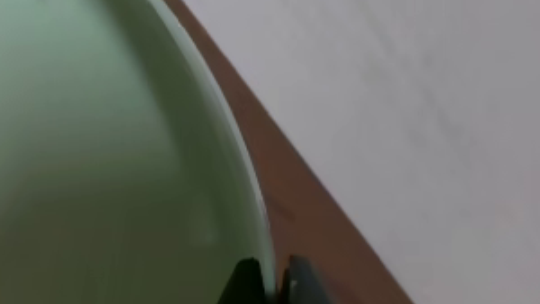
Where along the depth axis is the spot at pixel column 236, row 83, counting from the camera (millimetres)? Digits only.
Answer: 543
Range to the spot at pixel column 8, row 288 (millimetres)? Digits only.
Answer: 136
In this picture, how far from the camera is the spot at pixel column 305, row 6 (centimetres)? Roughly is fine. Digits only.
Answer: 49
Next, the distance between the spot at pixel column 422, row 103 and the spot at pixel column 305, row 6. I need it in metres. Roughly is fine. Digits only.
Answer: 0.13
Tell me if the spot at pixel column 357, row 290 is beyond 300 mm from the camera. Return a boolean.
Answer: true
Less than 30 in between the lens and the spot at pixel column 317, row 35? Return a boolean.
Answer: true
